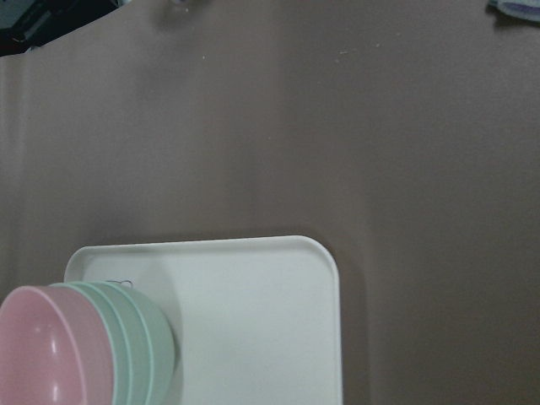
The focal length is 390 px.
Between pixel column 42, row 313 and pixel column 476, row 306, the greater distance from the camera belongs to pixel column 42, row 313.
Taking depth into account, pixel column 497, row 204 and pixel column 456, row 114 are 2.7 inches apart.
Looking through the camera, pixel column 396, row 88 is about 11.7 inches away.
